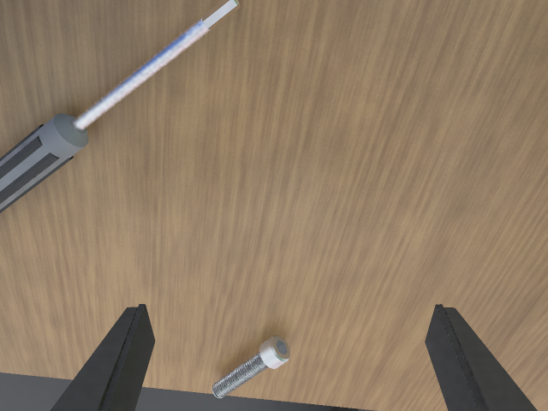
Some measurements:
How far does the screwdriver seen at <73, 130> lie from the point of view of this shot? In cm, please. 13
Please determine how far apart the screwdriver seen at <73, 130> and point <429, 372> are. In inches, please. 8
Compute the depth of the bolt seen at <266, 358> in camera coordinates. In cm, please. 18
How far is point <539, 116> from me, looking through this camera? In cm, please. 13
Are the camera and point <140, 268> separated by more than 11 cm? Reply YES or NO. YES
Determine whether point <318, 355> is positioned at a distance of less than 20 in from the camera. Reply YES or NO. YES
